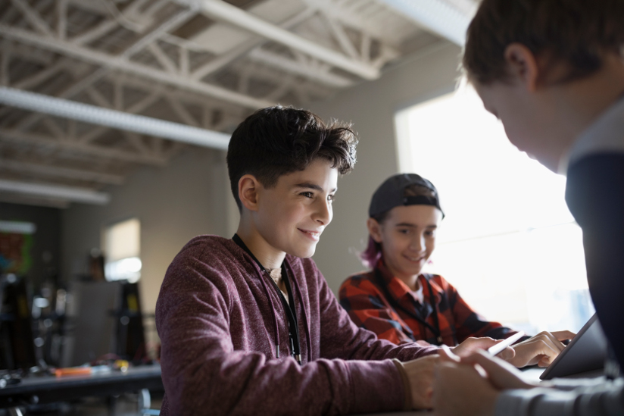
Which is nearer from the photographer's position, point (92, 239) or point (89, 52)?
point (89, 52)

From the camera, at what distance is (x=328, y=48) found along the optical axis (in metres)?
5.37

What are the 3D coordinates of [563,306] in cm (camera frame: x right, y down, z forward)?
(210, 82, 425)

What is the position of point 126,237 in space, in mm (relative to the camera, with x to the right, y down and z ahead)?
(-3388, 538, 9305)

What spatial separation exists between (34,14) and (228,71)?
2.18 m

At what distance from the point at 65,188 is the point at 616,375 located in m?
9.63

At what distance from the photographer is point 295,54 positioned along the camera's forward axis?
5488mm

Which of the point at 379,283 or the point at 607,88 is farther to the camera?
the point at 379,283

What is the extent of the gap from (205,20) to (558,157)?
430cm

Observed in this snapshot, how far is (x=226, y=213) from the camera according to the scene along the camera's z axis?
691 centimetres

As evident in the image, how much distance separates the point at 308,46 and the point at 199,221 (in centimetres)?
378

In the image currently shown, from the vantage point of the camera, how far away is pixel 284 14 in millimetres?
4480

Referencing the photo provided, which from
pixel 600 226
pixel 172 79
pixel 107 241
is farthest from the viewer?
pixel 107 241

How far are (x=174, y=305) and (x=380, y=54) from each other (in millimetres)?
5165

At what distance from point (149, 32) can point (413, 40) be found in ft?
8.97

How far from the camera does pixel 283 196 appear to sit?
1166 millimetres

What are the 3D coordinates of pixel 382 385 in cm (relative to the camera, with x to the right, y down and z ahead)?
(11, 26, 76)

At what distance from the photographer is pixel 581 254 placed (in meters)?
3.90

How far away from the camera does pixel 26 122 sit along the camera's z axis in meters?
7.02

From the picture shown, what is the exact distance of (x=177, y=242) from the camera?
800 cm

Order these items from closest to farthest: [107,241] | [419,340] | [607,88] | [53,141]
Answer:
[607,88], [419,340], [53,141], [107,241]

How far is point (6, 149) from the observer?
8219 millimetres

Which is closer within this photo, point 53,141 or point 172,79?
point 172,79
